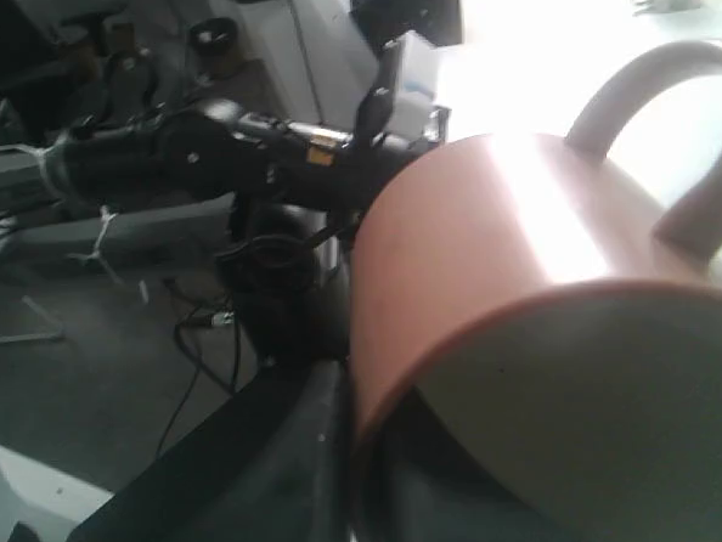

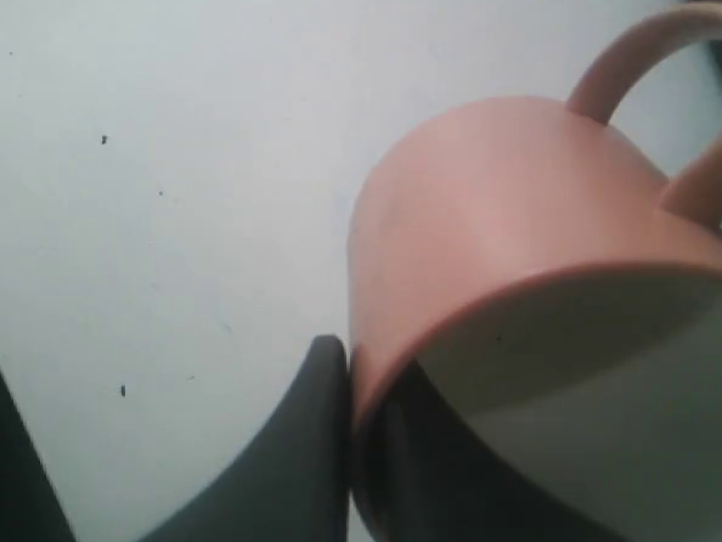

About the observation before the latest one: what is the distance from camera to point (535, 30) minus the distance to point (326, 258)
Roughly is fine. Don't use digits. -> Five hundred eighty-seven millimetres.
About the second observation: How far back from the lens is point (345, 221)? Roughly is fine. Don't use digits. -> Two hundred thirty-four millimetres.
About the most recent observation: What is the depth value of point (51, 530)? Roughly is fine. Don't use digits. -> Two hundred fifty millimetres.
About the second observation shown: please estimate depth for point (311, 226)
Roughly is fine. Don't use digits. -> Two hundred thirty-five millimetres.
